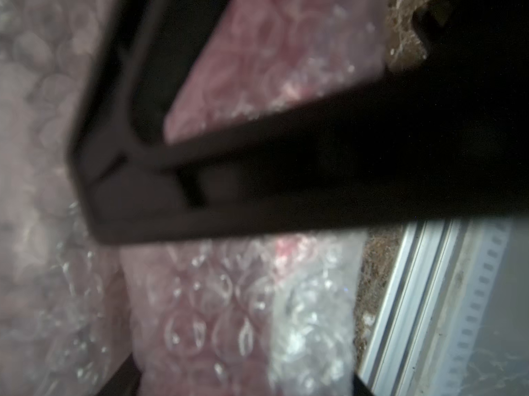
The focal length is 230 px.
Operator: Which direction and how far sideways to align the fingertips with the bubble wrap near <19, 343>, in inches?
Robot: left: 3.1 inches
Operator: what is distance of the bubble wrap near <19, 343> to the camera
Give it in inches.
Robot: 3.3 inches
